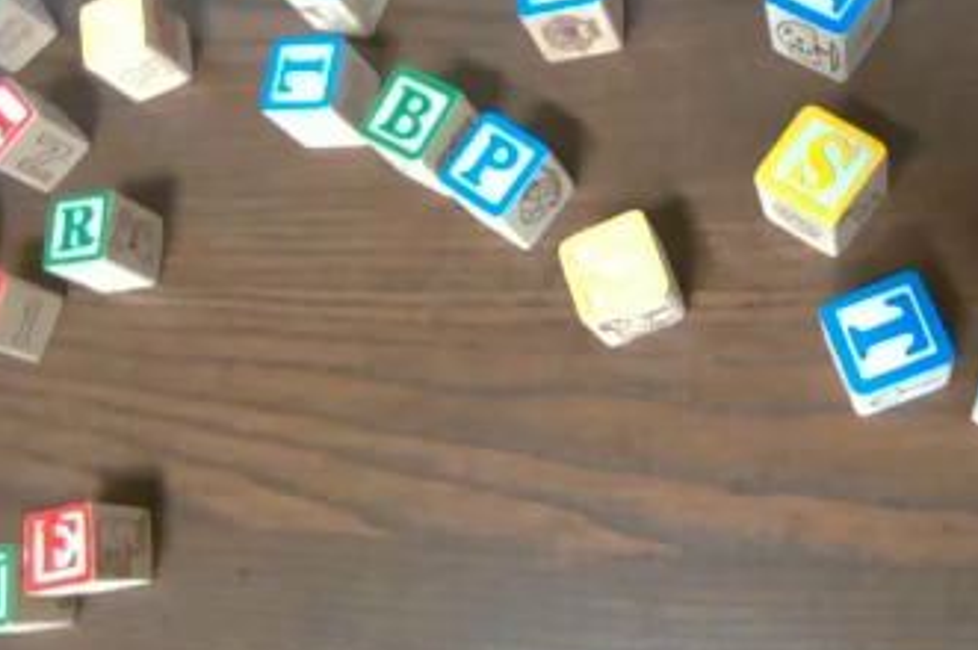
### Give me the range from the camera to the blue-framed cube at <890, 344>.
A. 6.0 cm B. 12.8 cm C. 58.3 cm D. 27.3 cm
D

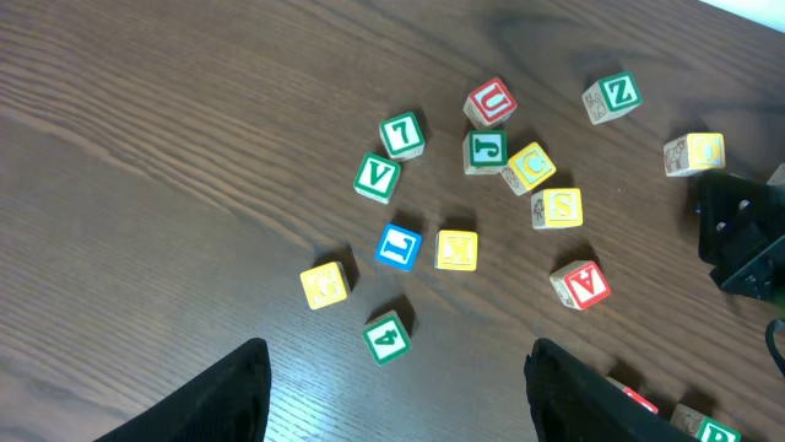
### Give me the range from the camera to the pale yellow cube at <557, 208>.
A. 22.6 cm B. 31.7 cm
B

